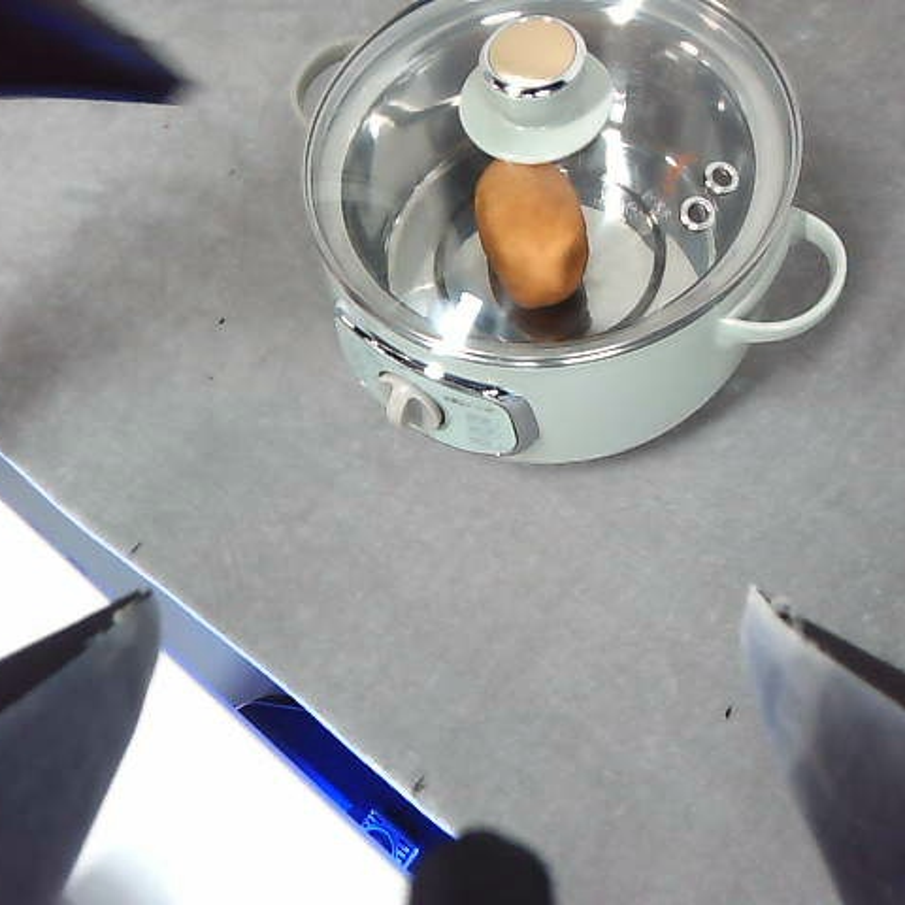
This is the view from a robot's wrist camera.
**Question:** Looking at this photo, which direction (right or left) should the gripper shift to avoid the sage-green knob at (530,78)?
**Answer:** left

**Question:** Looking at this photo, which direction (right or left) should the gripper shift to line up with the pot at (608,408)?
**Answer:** right

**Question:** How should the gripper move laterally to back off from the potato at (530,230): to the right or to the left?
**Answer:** left

